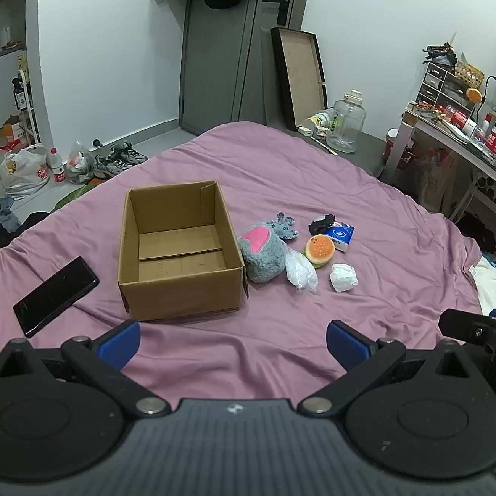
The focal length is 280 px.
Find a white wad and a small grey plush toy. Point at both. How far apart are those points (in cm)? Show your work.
White wad: at (343, 277), depth ≈ 42.4 cm
Small grey plush toy: at (285, 227), depth ≈ 50.8 cm
Gap across the image ≈ 11.6 cm
Depth gap = 50.8 - 42.4 = 8.4 cm
Straight-line distance = sqrt(gap across the image^2 + depth gap^2) = sqrt(11.6^2 + 8.4^2) = 14.3 cm
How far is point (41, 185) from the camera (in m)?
1.22
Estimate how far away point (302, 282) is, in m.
0.41
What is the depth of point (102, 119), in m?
1.33
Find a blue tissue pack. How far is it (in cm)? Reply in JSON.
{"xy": [341, 236], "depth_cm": 49.7}
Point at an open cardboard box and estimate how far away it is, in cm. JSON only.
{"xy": [180, 252], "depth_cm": 47.1}
